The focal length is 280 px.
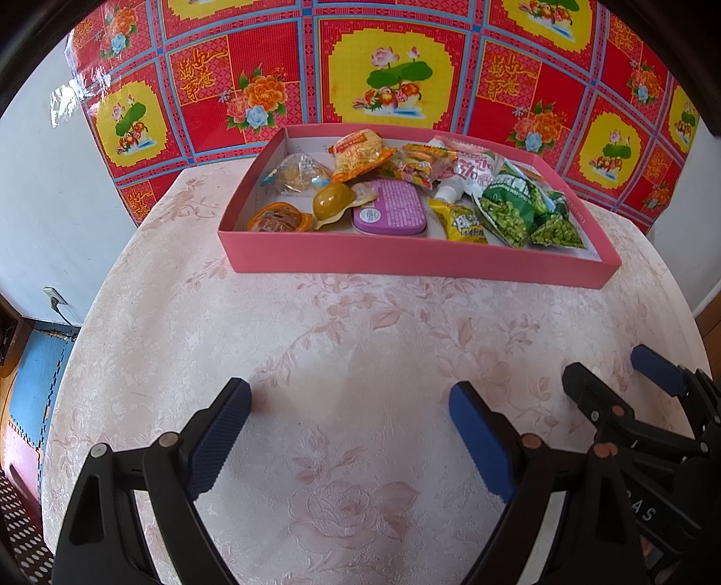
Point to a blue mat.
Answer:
[36, 374]

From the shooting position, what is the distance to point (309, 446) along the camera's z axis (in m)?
0.103

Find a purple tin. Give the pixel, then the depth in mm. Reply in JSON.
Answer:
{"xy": [390, 214], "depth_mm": 159}

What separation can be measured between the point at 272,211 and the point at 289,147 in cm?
12.8

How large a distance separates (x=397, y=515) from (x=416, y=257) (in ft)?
0.407

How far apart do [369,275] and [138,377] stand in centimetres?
14.4

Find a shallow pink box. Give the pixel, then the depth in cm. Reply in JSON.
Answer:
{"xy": [406, 263], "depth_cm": 14.5}

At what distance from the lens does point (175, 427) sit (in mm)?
102

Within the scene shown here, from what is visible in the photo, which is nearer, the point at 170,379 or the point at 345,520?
the point at 345,520

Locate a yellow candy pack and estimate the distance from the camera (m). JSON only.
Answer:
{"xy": [462, 223], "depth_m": 0.158}

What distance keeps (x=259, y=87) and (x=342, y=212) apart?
0.570 feet

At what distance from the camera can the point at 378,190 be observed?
172 millimetres

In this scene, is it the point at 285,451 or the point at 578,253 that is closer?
the point at 285,451

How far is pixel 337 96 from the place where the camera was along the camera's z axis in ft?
0.663

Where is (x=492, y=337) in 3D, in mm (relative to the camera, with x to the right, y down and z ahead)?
(77, 17, 133)

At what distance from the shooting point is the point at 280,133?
22.0cm

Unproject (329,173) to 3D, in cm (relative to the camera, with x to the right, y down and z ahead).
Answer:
(-1.4, -9.4, 17.9)

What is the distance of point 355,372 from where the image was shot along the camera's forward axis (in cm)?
12.3

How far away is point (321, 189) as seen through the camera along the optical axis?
0.538 ft

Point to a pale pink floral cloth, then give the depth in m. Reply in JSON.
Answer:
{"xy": [361, 342], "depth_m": 0.131}

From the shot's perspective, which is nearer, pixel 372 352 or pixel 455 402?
pixel 455 402

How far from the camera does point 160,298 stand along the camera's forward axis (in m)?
0.143
